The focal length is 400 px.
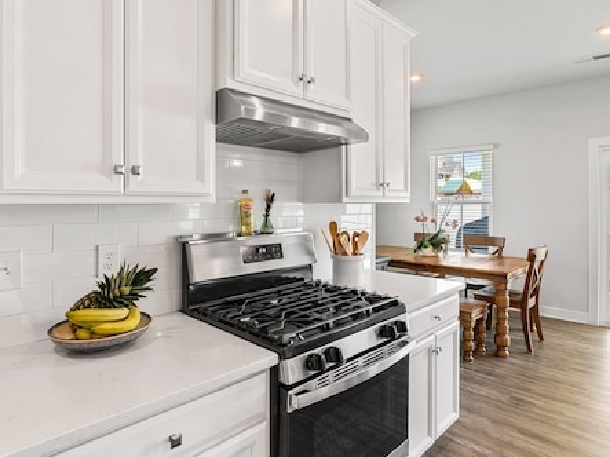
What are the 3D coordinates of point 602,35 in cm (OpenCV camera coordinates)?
(244, -160, 326)

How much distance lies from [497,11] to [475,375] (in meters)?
2.80

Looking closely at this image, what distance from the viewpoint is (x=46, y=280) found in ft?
4.56

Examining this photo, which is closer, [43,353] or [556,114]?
[43,353]

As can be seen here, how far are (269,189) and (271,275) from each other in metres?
0.46

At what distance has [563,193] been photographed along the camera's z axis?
473 centimetres

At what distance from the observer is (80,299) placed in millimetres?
1383

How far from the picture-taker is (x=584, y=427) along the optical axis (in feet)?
8.47

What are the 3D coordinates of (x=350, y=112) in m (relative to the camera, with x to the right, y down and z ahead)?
(0.22, -0.58, 1.95)

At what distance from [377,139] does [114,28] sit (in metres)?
1.48

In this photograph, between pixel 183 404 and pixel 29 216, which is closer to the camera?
pixel 183 404

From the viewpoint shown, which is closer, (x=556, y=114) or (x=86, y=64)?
(x=86, y=64)

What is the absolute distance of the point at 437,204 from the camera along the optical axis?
19.5 ft

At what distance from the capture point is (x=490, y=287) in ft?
14.1

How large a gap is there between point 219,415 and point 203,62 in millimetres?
1189

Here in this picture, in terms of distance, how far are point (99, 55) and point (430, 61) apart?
352 cm

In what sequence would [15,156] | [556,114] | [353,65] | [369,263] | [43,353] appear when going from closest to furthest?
[15,156]
[43,353]
[353,65]
[369,263]
[556,114]

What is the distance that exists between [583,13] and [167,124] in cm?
318

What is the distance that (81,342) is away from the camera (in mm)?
1181

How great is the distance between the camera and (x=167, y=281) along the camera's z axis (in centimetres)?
170

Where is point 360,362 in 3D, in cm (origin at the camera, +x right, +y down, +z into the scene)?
(20, 49, 151)

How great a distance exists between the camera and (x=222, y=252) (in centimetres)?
180

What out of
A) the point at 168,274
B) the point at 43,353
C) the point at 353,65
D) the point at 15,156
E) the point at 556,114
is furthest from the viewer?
the point at 556,114
